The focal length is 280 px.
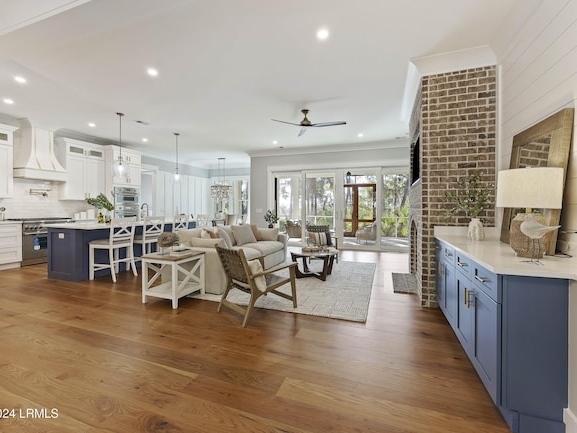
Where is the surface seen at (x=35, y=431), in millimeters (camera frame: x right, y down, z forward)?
(-1333, 1136, 1541)

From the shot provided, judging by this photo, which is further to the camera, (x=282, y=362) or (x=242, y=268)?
(x=242, y=268)

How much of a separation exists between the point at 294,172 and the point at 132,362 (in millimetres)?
6836

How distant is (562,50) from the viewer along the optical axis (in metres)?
1.88

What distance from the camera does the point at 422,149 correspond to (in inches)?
130

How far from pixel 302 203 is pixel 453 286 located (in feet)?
19.7

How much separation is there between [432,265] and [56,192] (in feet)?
25.8

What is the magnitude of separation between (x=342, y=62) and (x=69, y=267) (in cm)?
517

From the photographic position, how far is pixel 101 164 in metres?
7.28

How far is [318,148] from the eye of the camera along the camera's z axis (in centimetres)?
796

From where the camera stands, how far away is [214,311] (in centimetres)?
324

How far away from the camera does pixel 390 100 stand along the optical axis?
453 cm

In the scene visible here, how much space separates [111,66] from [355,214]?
639 centimetres

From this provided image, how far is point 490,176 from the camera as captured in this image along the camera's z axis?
3051mm

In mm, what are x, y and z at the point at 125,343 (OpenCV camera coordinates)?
(-1414, 1106, 2508)

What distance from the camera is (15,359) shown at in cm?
226

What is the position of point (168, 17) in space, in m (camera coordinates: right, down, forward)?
(-1.09, -1.82, 2.62)

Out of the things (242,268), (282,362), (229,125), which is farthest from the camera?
(229,125)

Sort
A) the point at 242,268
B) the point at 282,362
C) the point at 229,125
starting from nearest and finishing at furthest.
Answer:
1. the point at 282,362
2. the point at 242,268
3. the point at 229,125

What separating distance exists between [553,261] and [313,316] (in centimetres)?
210

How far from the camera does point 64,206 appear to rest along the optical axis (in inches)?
268

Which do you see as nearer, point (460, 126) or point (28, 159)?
point (460, 126)

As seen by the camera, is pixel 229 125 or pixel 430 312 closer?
pixel 430 312
